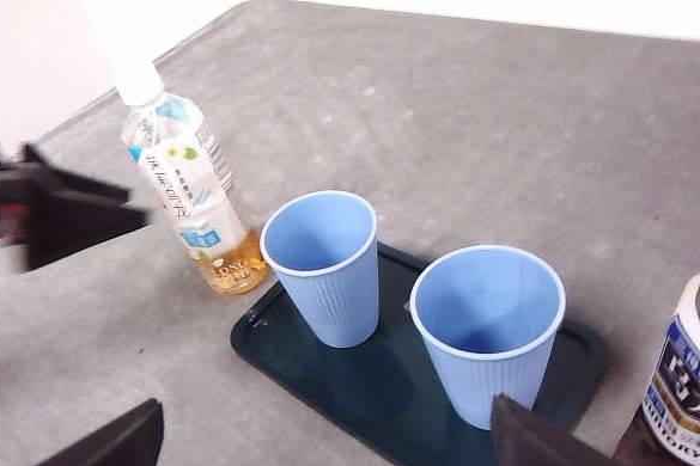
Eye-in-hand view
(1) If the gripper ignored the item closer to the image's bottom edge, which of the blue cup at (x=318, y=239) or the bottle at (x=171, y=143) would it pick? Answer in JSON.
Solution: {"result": "the bottle"}
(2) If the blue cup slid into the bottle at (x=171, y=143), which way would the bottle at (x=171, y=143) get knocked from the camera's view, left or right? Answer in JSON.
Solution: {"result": "left"}
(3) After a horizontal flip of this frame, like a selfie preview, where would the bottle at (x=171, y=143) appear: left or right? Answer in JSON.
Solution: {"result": "right"}
